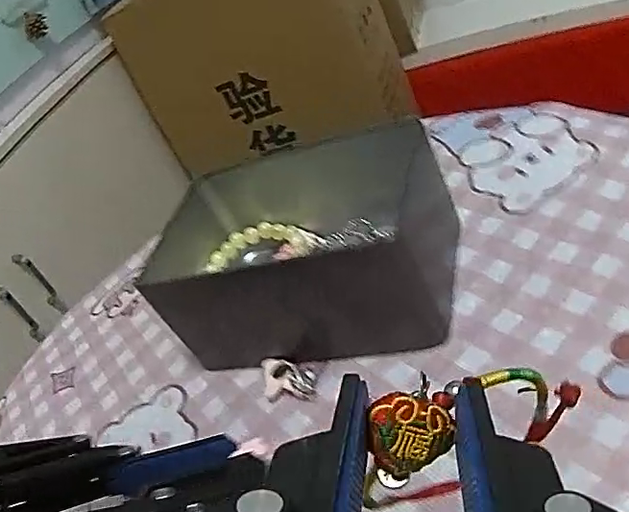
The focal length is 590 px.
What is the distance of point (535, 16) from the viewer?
127.0 centimetres

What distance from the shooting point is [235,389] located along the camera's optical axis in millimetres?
306

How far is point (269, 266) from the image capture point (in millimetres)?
253

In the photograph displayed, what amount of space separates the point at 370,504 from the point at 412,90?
4.170 ft

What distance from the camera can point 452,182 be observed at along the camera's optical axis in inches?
13.83

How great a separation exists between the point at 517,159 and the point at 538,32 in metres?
1.13

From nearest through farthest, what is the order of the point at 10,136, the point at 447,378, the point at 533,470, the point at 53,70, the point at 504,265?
the point at 533,470
the point at 447,378
the point at 504,265
the point at 10,136
the point at 53,70

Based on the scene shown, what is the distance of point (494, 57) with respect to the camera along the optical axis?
129.0 centimetres

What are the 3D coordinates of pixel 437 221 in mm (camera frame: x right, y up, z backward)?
(58, 17, -278)

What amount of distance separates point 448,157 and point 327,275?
0.535 feet

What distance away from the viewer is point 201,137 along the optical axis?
1.19 metres

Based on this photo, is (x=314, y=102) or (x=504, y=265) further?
(x=314, y=102)

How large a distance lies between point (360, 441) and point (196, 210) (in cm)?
26.4

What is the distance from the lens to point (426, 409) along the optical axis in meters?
0.12

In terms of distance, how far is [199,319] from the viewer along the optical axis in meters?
0.29

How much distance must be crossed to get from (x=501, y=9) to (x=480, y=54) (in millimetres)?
185

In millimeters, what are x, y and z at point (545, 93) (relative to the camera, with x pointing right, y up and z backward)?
(551, 396, -1319)

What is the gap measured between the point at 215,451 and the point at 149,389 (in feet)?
0.35

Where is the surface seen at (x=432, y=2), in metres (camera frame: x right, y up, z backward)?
(0.320, 0.727, -1.567)

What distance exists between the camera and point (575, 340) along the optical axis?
0.762ft

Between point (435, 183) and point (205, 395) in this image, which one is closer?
point (435, 183)

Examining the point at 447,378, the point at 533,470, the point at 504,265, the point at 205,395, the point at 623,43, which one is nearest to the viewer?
the point at 533,470

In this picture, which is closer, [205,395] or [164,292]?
[164,292]
